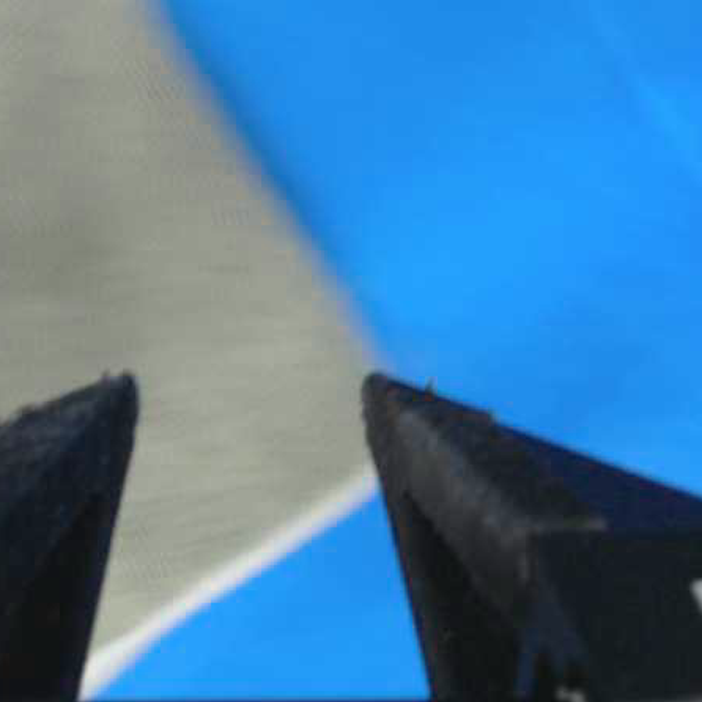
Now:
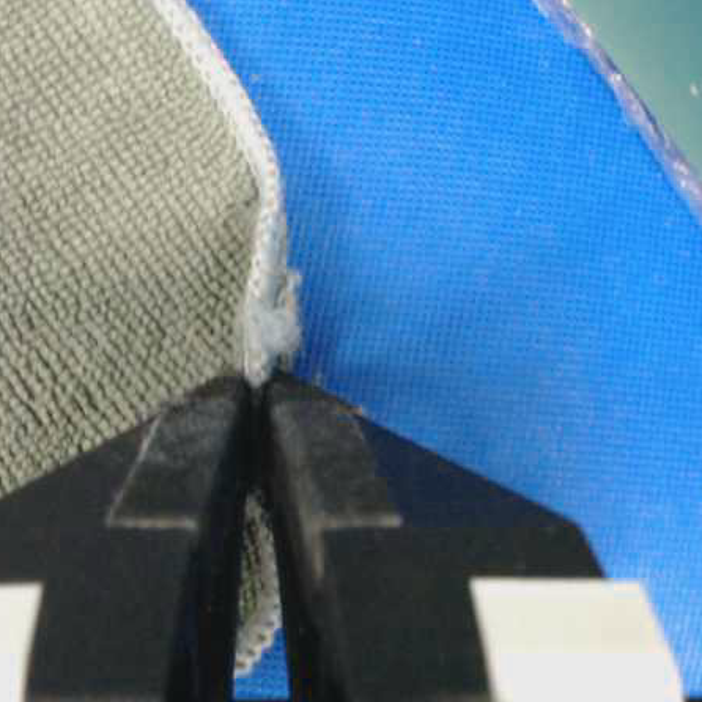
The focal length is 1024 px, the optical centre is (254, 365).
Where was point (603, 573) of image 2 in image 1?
on the gripper
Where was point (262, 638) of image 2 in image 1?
out of view
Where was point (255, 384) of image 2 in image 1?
moved
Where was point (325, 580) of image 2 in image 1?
on the gripper
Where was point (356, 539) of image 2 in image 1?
on the gripper
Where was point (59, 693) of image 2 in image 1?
on the gripper
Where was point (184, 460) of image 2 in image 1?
on the gripper
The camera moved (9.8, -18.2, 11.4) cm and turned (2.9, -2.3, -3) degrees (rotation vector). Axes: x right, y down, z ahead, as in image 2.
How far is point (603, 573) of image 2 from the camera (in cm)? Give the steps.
Same point in image 1: it moves with the camera, so can't triangulate
Depth by eye ≈ 8.2 cm
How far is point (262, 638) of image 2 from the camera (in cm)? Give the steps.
Same point in image 1: out of view, so can't triangulate
Depth by eye ≈ 14.8 cm
